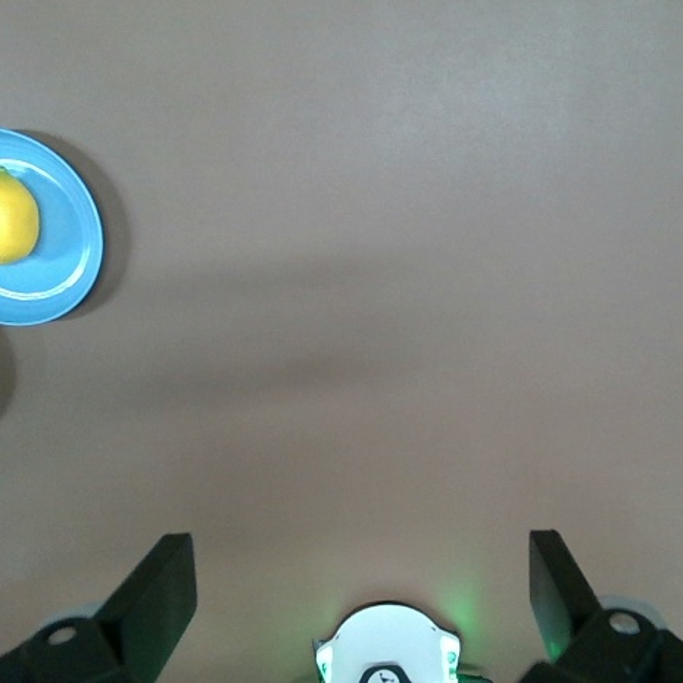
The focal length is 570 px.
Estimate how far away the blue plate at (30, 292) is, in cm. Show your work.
Actual size ≈ 19.7 cm
Edge pixels: (14, 133), (14, 324)
Size in pixels = 324 - 133 = 191 px
Depth = focal length × actual size / size in pixels = 570 × 19.7 / 191 = 58.8 cm
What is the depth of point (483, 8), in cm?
54.3
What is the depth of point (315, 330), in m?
0.630
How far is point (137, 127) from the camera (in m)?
0.569
